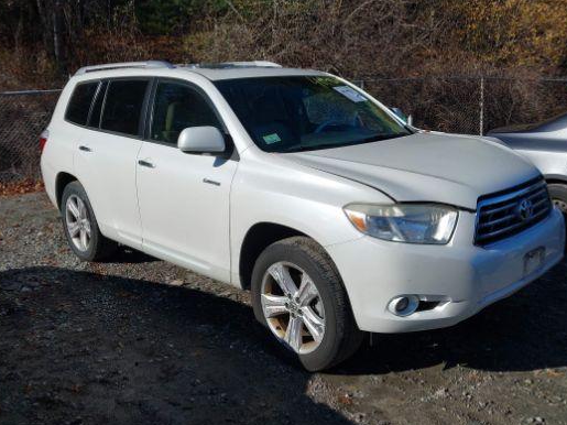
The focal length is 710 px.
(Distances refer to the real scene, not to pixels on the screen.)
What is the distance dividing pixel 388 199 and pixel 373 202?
0.26 feet

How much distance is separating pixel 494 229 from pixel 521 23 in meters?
15.4

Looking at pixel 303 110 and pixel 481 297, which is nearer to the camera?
pixel 481 297

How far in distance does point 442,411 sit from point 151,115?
3.13 m

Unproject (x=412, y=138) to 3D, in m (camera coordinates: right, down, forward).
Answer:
(0.97, -0.56, 5.32)

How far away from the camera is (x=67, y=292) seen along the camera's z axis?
598 centimetres

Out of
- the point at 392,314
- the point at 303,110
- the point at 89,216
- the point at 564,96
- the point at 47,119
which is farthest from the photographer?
the point at 564,96

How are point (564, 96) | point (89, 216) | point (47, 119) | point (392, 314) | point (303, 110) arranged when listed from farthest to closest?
point (564, 96)
point (47, 119)
point (89, 216)
point (303, 110)
point (392, 314)

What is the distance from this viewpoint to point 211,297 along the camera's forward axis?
18.9ft

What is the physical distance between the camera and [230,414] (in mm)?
3917

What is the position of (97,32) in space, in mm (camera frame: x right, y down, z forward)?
(-4685, -4533, 17835)

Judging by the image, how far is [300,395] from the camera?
4118mm

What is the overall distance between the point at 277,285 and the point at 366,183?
0.93 m

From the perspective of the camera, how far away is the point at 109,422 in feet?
12.6

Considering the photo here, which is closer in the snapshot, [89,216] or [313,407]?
[313,407]

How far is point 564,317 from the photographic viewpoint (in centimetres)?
515

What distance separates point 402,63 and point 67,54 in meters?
8.09

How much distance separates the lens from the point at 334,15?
14.9 metres

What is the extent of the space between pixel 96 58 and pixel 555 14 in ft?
38.2

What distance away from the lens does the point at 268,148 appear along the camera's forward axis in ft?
15.5

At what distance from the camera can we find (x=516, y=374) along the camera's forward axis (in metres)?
4.31

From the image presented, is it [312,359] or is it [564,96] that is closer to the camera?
[312,359]

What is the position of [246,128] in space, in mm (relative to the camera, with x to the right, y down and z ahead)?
(-255, -574, 4829)
